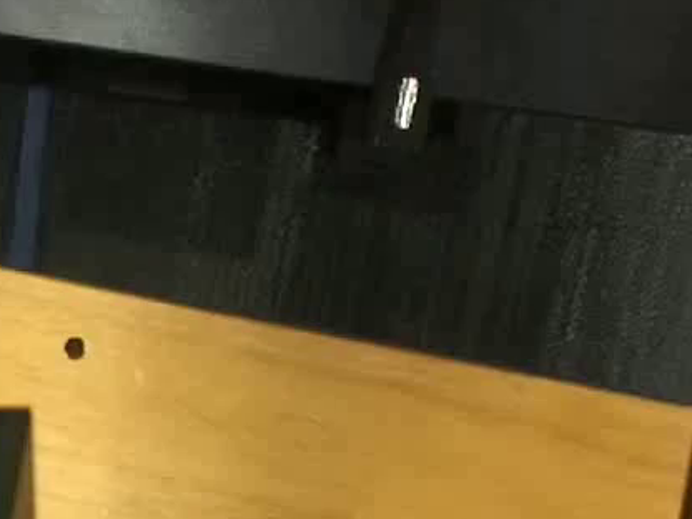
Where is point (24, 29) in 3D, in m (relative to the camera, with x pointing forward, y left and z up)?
(0.478, 0.128, 0.092)

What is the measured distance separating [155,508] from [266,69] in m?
0.18

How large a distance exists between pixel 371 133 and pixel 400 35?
38 mm

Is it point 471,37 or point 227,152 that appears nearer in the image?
point 471,37

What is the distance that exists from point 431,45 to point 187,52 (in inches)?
3.73

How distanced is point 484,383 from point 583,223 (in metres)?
0.80

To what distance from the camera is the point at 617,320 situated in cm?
127.9

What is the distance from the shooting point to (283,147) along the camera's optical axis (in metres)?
1.24

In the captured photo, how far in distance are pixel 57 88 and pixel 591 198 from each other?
544 mm

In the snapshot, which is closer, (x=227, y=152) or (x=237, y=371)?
(x=237, y=371)

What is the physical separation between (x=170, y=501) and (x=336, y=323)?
0.77m

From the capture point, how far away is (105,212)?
122.4 centimetres

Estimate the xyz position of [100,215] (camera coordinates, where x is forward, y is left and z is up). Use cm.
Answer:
(122.4, 24.9, 4.6)

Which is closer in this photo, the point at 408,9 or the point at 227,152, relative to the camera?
the point at 408,9

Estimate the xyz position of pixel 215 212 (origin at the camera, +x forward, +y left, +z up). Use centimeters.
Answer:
(123.6, 13.3, 4.8)

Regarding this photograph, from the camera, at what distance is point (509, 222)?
1266mm

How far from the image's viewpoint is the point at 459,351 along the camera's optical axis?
4.154ft

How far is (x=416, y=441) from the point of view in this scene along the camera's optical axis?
1.633ft

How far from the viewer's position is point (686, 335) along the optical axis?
128.6 centimetres

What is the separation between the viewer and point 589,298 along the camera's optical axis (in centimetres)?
127.6

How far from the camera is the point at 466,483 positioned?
1.642 feet
